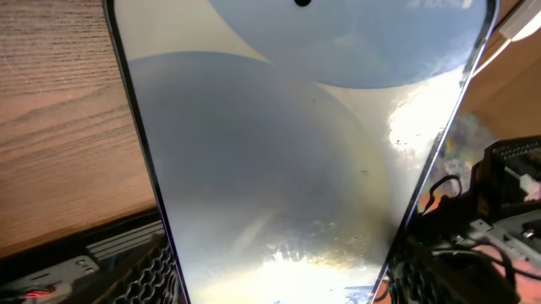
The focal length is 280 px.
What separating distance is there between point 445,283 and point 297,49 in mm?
65

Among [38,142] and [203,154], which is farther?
[38,142]

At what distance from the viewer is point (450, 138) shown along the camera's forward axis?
2.910ft

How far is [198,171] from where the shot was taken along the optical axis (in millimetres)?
70

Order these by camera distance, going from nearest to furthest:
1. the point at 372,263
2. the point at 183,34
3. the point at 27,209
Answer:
1. the point at 183,34
2. the point at 372,263
3. the point at 27,209

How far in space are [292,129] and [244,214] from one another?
1.18 inches

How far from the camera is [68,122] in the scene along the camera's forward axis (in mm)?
182

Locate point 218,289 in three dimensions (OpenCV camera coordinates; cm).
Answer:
(-1.9, 4.9, 9.8)

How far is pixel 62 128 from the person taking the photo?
184 mm

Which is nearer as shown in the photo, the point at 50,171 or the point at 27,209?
the point at 50,171

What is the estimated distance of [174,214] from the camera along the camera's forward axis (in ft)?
0.256

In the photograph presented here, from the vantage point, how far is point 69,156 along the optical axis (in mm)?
207

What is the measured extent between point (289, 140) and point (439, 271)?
0.052 meters

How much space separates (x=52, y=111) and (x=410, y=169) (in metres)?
0.201

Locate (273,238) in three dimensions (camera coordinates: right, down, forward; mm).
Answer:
(1, 26, 84)

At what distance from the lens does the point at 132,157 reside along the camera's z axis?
24.3 cm

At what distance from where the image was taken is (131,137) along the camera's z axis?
0.729 ft

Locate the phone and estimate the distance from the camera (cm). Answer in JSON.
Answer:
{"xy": [287, 152], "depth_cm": 6.7}
